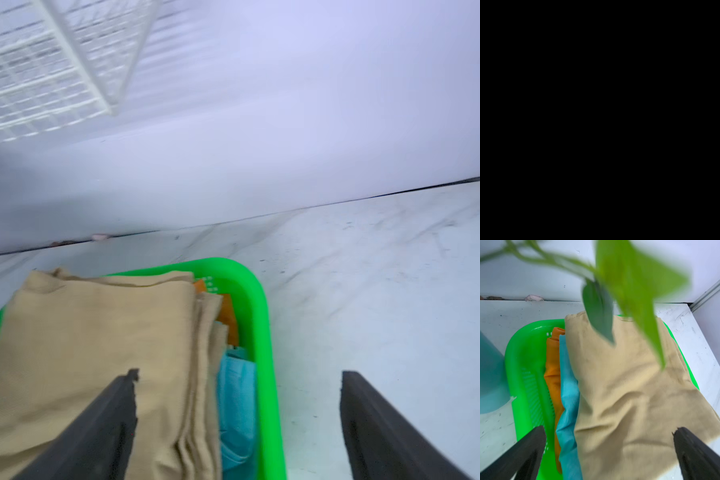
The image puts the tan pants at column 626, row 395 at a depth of nine inches.
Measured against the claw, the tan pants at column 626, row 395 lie right.
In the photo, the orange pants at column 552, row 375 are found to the left of the gripper.
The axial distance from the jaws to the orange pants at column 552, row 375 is seven inches.
